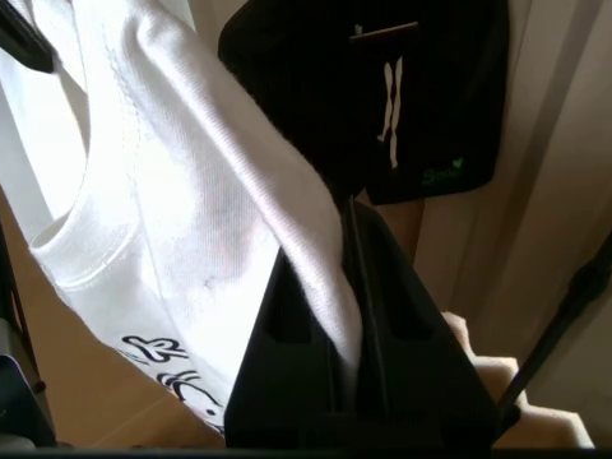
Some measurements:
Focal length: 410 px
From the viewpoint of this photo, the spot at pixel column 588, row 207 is 71.5cm away.
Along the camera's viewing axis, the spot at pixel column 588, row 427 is 101.7cm out.
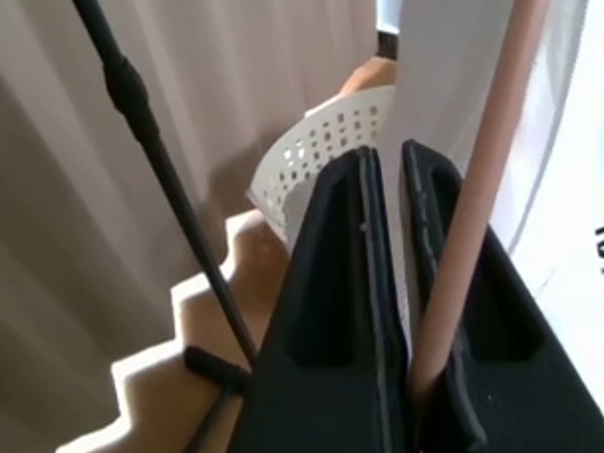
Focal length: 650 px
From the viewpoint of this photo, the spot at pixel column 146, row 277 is 117.9cm away.
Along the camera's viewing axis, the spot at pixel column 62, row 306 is 103.9cm out.
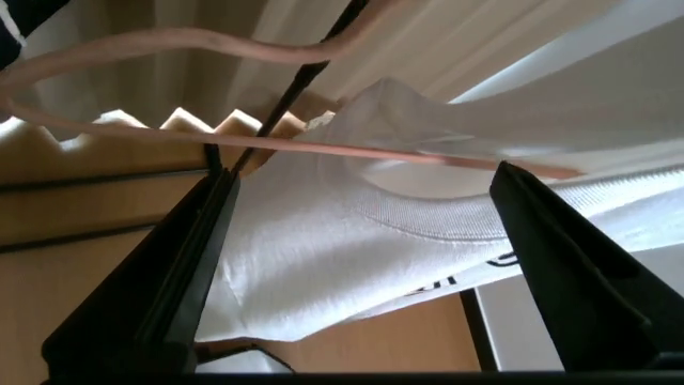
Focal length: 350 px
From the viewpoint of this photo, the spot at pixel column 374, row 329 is 132.2cm away.
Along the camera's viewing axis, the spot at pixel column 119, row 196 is 106.8cm out.
